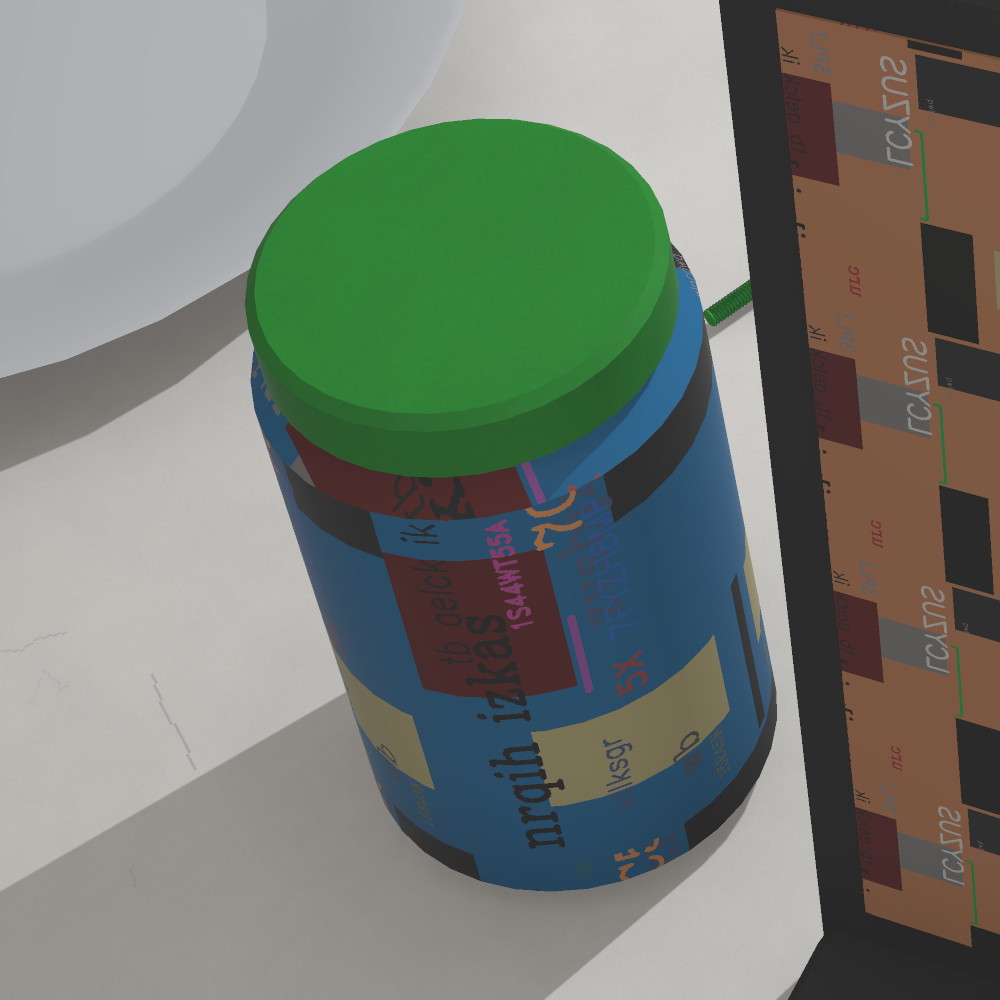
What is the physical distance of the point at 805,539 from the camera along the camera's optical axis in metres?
0.613

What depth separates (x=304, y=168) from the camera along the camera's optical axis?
0.823 meters

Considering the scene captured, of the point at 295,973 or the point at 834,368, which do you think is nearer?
the point at 834,368

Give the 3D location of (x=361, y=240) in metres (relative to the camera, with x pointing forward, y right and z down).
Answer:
(0.644, -0.023, -0.042)

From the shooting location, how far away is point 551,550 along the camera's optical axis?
2.084 ft

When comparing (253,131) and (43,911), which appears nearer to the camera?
(43,911)

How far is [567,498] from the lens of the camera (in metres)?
0.628

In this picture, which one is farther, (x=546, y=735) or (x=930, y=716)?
(x=546, y=735)

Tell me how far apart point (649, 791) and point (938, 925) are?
5.7 cm

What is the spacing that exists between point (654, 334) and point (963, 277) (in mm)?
83

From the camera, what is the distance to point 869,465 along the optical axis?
593 millimetres

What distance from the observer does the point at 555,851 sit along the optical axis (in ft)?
2.280

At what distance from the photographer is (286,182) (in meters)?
0.822

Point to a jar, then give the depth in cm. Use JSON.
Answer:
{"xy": [515, 500], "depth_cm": 62.6}

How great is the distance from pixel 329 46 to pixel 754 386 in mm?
137

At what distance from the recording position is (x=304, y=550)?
2.186 ft

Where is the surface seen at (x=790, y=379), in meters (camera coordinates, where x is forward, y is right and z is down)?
(0.589, 0.043, -0.018)

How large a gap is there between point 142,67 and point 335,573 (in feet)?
0.811
